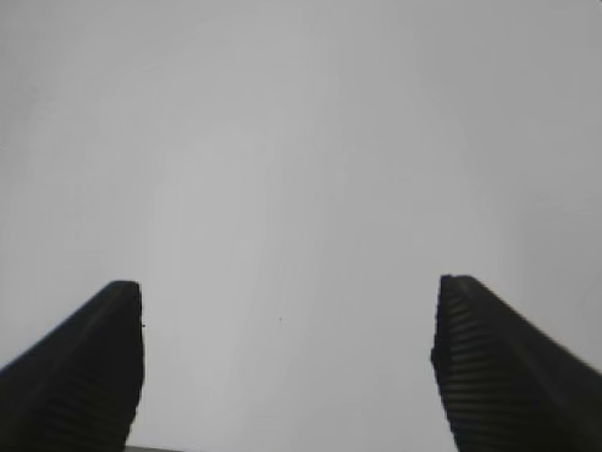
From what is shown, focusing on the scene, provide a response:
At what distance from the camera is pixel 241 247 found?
15.69 inches

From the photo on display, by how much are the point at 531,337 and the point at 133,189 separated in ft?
1.174

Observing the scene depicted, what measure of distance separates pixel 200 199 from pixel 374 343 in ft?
0.506

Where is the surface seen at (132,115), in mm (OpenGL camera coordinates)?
(-128, 84, -451)

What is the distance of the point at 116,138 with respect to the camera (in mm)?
437

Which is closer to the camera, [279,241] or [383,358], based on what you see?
[383,358]

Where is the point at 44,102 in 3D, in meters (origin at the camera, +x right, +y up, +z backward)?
(-0.195, 0.094, -0.449)

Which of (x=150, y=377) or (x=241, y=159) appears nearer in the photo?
(x=150, y=377)

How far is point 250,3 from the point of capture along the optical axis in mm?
542

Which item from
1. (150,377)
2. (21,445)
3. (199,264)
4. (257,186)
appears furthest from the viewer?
(257,186)

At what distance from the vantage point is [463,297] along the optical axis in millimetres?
106

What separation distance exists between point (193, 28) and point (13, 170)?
0.198 m

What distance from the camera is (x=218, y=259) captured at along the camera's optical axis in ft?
1.285

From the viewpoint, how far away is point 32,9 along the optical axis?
504 mm

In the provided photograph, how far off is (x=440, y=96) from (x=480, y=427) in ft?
1.424

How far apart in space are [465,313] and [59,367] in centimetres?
6.5

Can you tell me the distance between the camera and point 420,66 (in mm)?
519

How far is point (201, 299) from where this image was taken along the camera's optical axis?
1.230ft

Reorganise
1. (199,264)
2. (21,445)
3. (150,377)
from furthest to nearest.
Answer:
1. (199,264)
2. (150,377)
3. (21,445)

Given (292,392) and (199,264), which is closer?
(292,392)

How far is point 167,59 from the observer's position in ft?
1.604

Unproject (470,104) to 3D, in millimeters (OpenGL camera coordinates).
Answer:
(143, 102, -499)

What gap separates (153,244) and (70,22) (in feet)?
0.771
